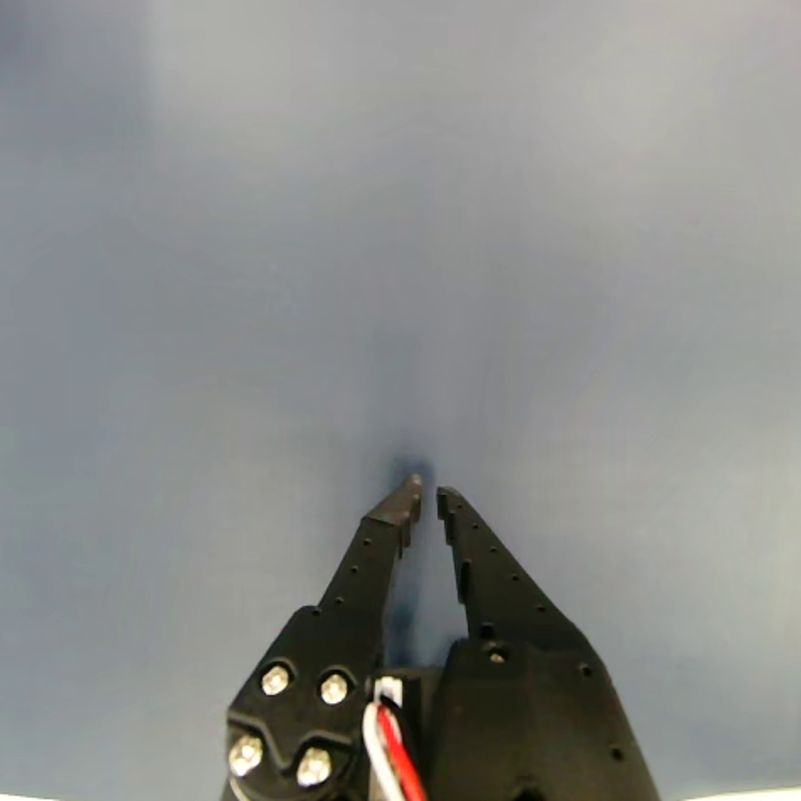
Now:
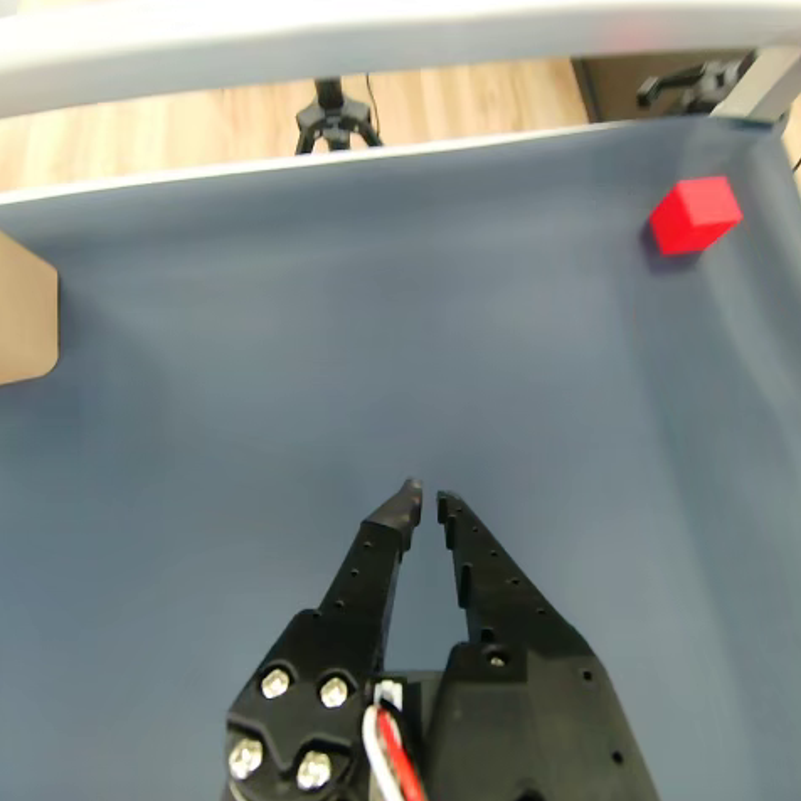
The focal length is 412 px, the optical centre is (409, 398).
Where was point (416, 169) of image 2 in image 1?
out of view
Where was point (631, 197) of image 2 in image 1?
out of view
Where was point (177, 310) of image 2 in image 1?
out of view
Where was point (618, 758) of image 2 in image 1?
on the gripper
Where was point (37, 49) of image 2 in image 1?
out of view
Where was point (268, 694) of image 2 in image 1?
on the gripper
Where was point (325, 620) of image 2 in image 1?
on the gripper
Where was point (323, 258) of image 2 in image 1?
out of view
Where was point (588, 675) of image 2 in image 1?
on the gripper
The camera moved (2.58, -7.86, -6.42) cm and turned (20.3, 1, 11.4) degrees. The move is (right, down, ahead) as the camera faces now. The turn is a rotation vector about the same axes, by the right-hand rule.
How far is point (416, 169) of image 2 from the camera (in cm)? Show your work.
Same point in image 1: out of view, so can't triangulate
Estimated depth ≈ 28.5 cm
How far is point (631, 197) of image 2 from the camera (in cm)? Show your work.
Same point in image 1: out of view, so can't triangulate
Estimated depth ≈ 28.6 cm
